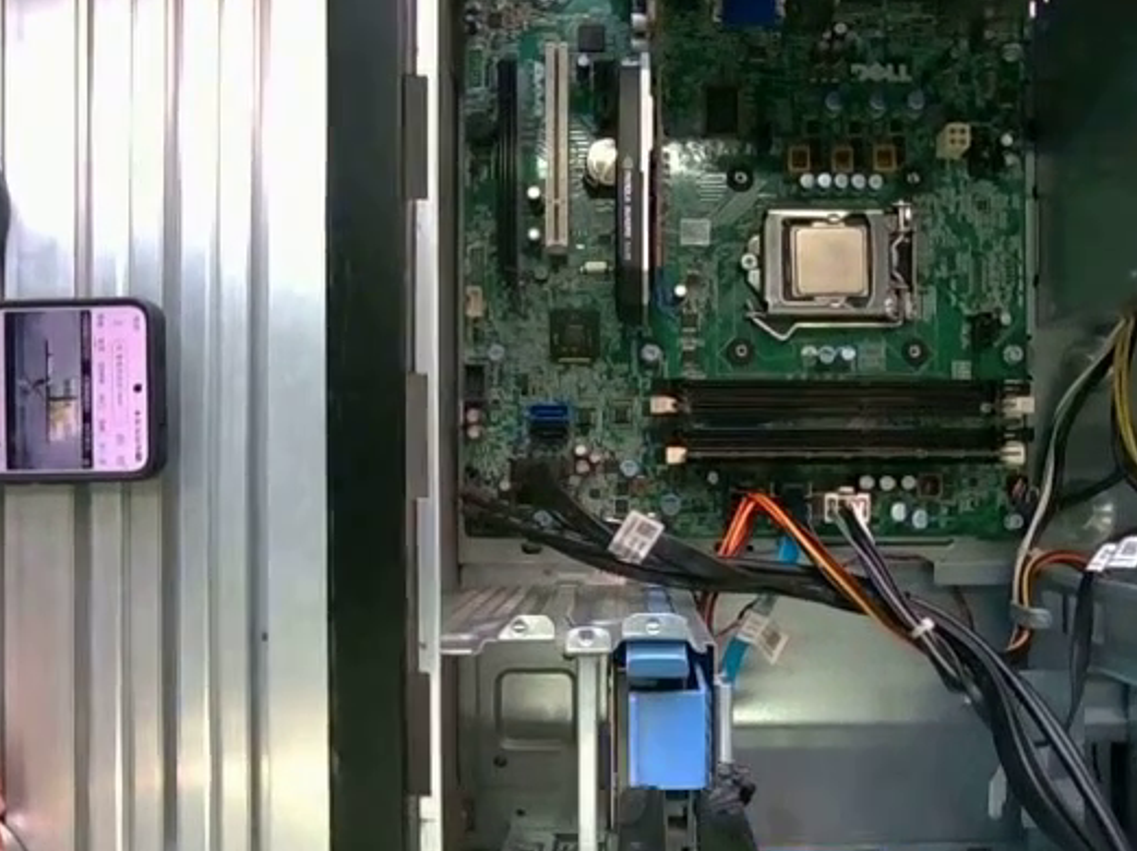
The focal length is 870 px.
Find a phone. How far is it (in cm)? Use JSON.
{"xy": [46, 387], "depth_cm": 37.4}
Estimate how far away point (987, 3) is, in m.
0.37
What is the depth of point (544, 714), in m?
0.39
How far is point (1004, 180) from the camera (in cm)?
37.6
